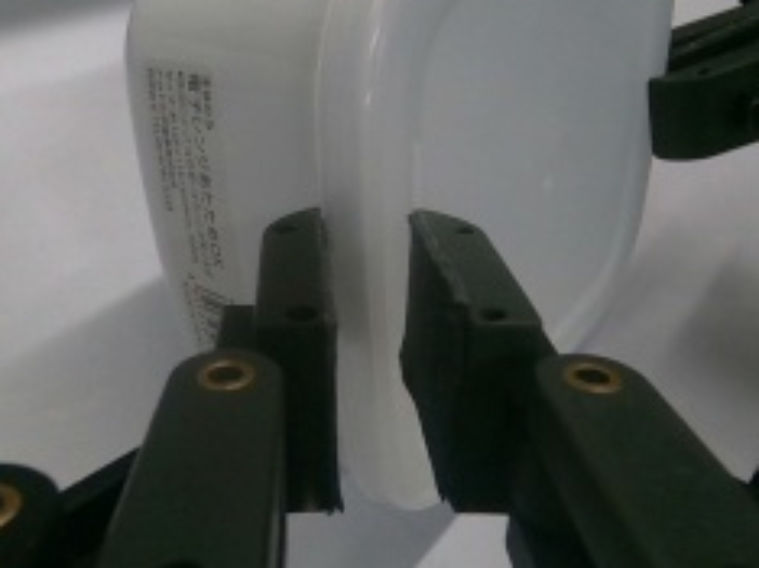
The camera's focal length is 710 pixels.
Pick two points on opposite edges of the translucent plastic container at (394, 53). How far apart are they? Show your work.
Real size ≈ 12.8 cm
Opposite edges: (150, 202), (640, 202)
Size in the image = 640 − 150 = 490 px
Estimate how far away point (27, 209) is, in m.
0.19
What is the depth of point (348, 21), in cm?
10.1
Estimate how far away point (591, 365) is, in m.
0.08
